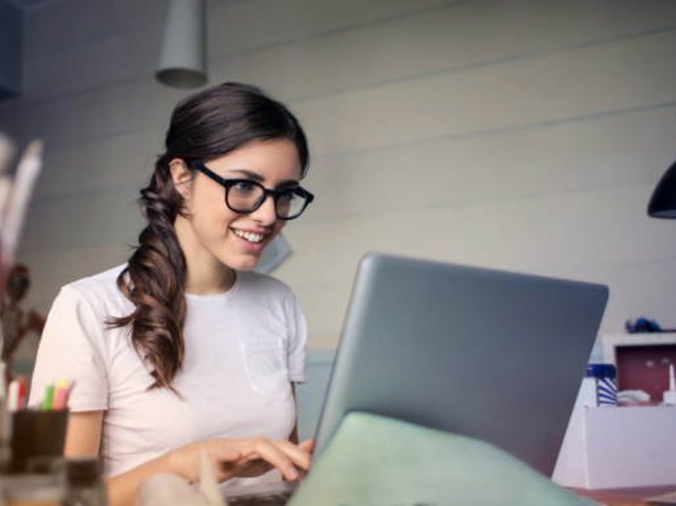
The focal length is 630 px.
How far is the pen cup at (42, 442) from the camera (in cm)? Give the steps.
Opposite edges: (25, 408), (25, 472)
Actual size ≈ 4.7 cm
Size in the image = 472 - 408 = 64 px
Distance from the camera = focal length · actual size / size in the image = 630 · 4.7 / 64 = 46.3 cm
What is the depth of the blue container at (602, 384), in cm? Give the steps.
Opposite edges: (599, 363), (599, 406)
Actual size ≈ 8.0 cm
Size in the image = 406 - 363 = 43 px
Distance from the camera = focal length · actual size / size in the image = 630 · 8.0 / 43 = 117.2 cm
